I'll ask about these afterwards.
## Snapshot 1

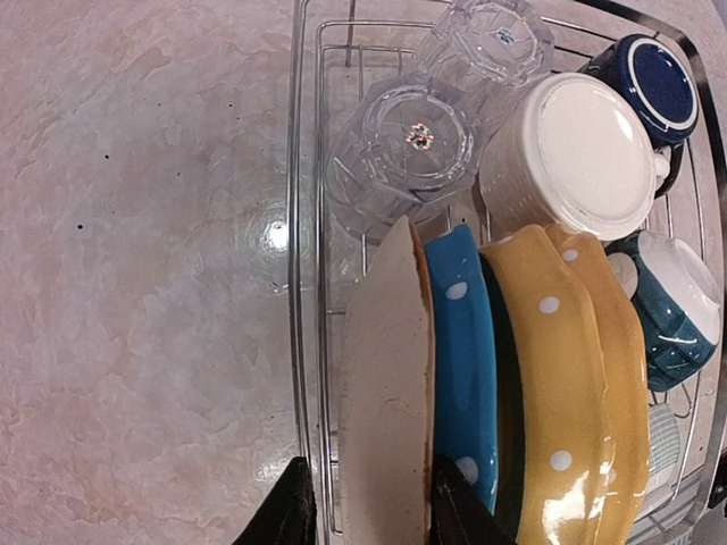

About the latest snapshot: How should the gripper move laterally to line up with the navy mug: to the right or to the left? right
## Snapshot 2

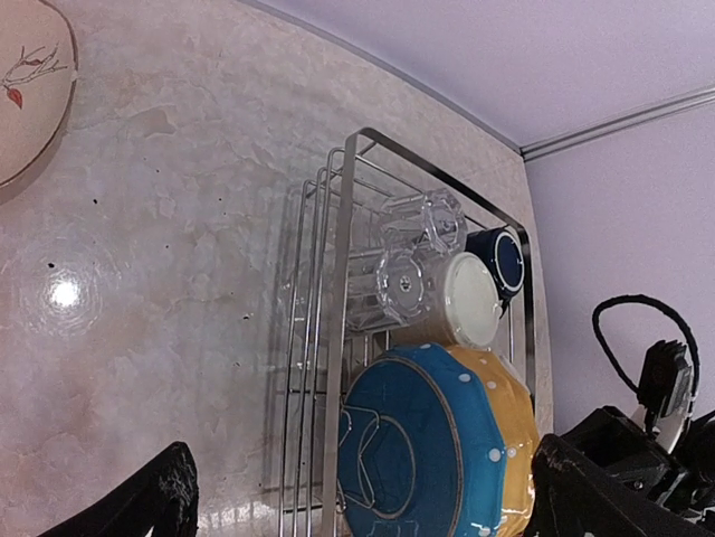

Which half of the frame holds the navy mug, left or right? right
